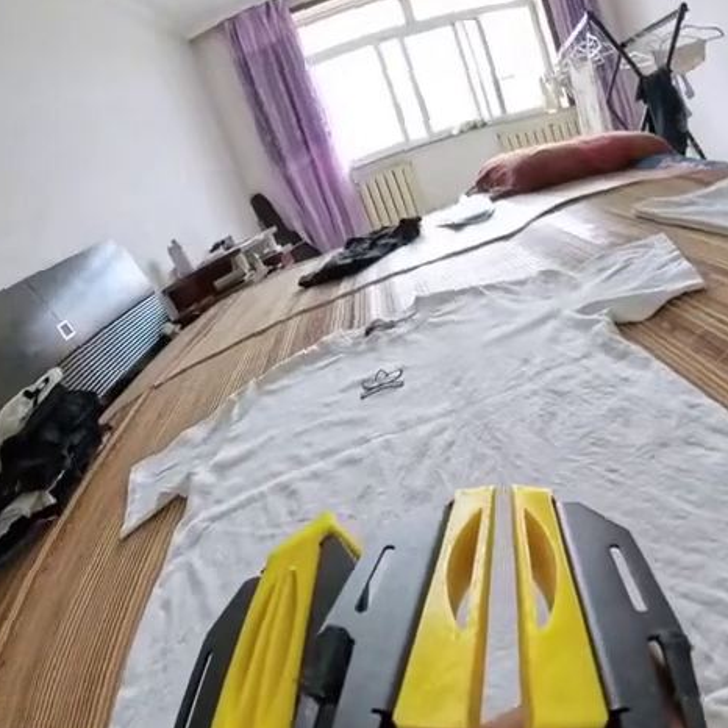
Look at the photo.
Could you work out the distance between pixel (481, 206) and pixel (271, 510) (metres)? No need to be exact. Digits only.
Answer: 1.53
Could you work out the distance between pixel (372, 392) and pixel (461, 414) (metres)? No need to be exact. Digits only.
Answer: 0.20
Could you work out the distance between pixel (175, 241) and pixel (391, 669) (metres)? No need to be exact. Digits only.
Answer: 3.41
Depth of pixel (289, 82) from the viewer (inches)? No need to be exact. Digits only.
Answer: 179
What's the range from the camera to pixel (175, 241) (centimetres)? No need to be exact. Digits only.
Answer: 305
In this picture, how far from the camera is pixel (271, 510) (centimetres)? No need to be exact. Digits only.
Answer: 58
